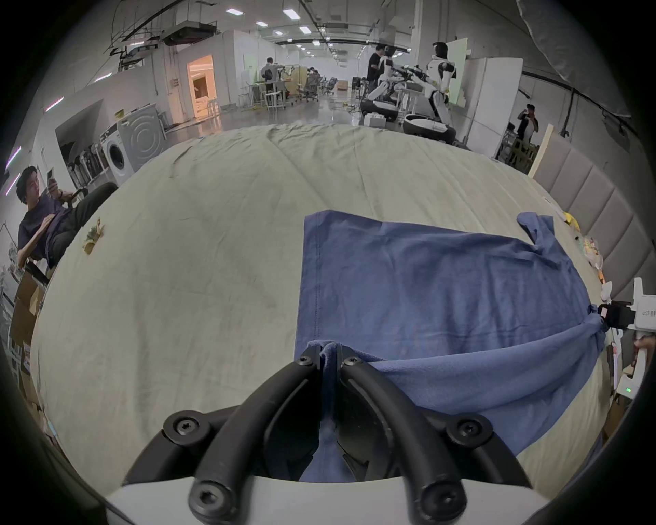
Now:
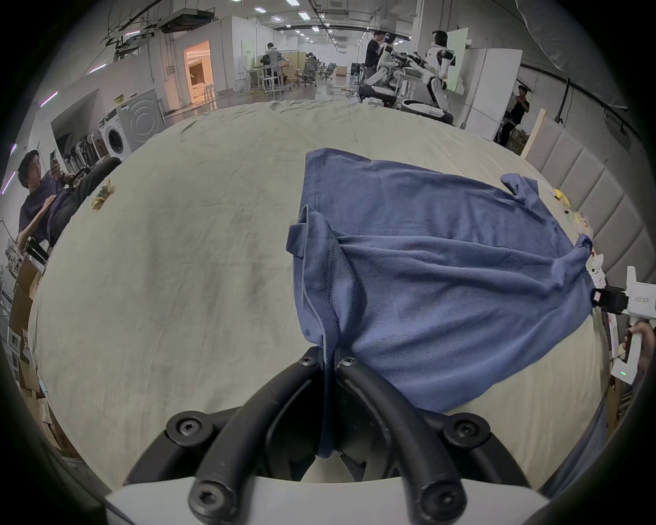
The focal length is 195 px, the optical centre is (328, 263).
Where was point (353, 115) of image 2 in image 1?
[357, 145]
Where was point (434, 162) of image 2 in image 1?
[450, 212]
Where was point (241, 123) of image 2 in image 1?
[234, 157]
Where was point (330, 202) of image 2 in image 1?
[334, 303]
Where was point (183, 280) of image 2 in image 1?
[179, 390]
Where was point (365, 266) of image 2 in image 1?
hidden
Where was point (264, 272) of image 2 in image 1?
hidden
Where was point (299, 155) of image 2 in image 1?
[296, 216]
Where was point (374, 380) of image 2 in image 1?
on the gripper
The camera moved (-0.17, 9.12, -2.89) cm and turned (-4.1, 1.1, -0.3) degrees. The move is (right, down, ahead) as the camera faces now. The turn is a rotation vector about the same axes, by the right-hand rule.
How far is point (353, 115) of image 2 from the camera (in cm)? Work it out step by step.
Match in image 1: (357, 145)
Lens distortion: too large to triangulate
Depth by eye: about 46.9 cm
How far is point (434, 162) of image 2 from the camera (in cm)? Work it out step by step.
Match in image 1: (450, 212)
Lens distortion: too large to triangulate
Depth by eye: about 31.6 cm
